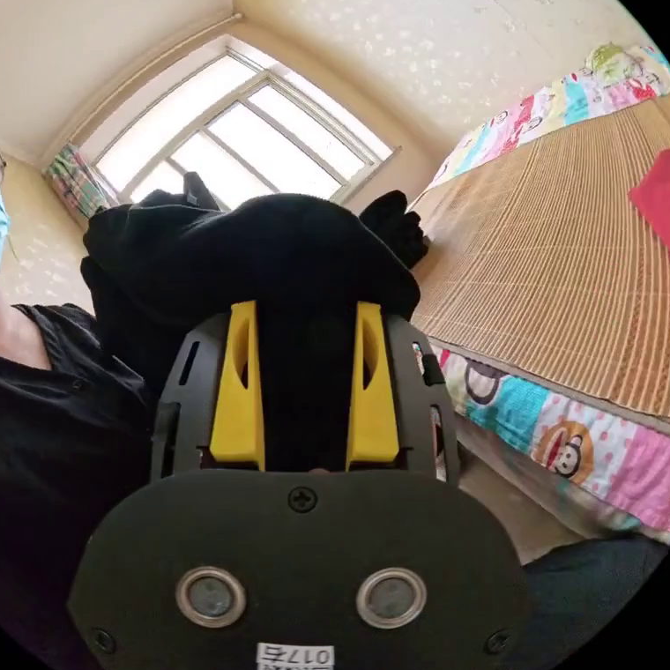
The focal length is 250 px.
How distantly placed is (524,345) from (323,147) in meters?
2.44

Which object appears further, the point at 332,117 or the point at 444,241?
the point at 332,117

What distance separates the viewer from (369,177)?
6.150 feet

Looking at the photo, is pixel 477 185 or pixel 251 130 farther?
pixel 251 130

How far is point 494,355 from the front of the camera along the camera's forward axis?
14.60 inches

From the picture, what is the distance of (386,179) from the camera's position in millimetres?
1898

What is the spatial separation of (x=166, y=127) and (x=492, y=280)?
297.3cm

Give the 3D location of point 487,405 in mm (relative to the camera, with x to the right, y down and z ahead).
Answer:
(231, 108, 337)

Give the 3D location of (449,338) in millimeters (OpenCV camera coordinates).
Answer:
(235, 9, 489)

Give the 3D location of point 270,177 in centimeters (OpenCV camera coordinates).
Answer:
(-55.8, -141.4, 191.1)

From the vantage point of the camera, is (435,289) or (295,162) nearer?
(435,289)

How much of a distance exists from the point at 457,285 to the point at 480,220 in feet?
0.97

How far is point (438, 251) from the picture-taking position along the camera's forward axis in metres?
0.78

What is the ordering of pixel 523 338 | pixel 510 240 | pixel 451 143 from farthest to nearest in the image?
pixel 451 143, pixel 510 240, pixel 523 338

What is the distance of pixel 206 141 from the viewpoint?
5.582 ft

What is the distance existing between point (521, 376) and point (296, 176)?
230.7 cm

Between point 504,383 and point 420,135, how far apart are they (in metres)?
2.45

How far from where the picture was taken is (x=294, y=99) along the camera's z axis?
176.0 centimetres

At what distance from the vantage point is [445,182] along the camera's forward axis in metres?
1.19

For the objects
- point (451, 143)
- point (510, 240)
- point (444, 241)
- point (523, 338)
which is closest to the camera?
point (523, 338)

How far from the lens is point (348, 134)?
6.289 ft

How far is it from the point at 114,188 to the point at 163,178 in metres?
0.59

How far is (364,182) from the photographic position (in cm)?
187.7
